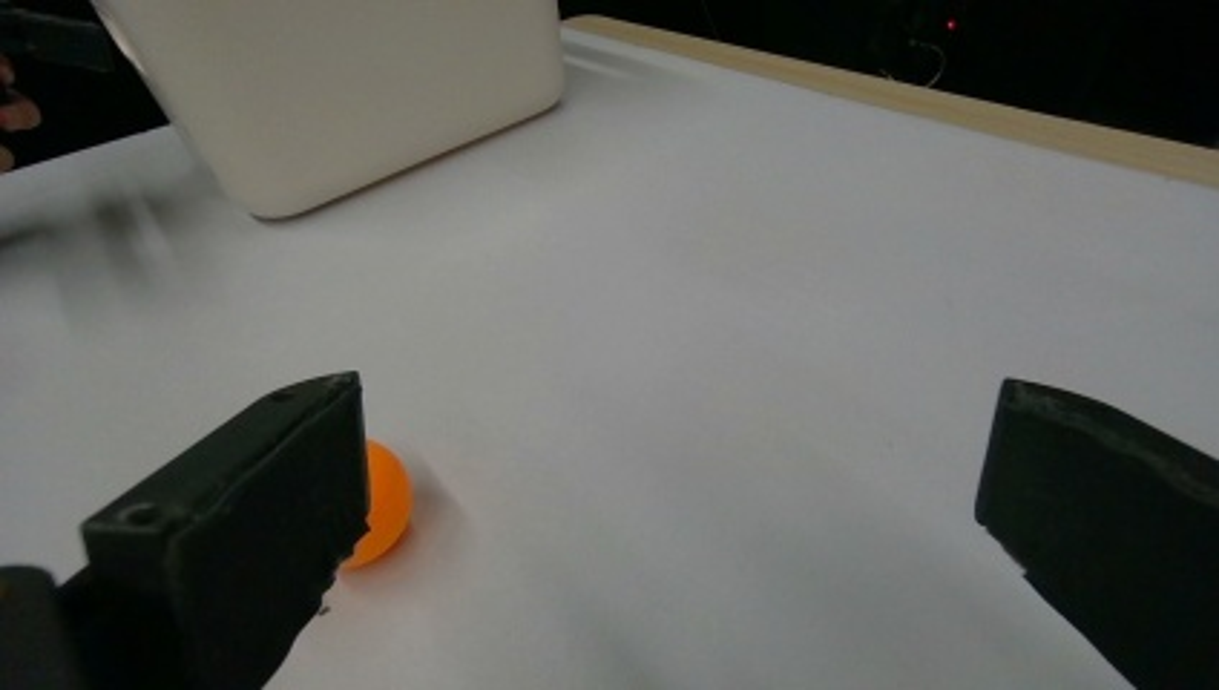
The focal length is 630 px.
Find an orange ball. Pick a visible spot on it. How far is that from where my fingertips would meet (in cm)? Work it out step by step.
Where the fingertips would meet: at (657, 381), depth ≈ 11.2 cm
Orange ball: at (392, 501), depth ≈ 19.4 cm
Forward = object depth − fingertip depth = 19.4 − 11.2 = 8.2 cm
Right of the fingertips ≈ -7.6 cm
Down from the fingertips ≈ 4.2 cm
Total distance = √(forward² + right² + down²) = √(8.2² + (-7.6)² + 4.2²) = 11.9 cm
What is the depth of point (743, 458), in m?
0.211
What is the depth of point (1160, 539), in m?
0.061
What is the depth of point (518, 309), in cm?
29.0
